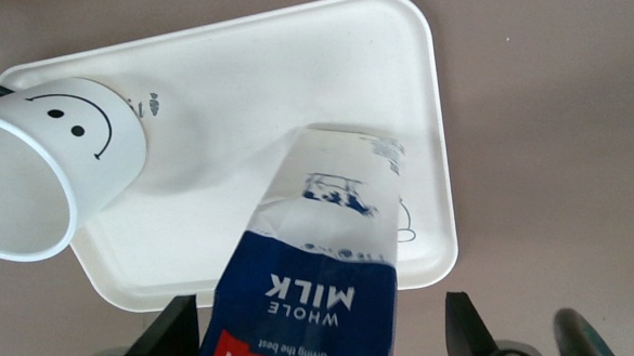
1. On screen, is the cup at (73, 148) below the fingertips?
no
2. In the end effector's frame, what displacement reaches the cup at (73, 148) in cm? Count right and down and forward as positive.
(-14.4, -5.1, 7.8)
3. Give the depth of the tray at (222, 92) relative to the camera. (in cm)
28.1
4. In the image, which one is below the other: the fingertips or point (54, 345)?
point (54, 345)
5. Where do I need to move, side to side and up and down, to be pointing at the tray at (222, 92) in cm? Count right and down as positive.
(-7.3, -8.3)
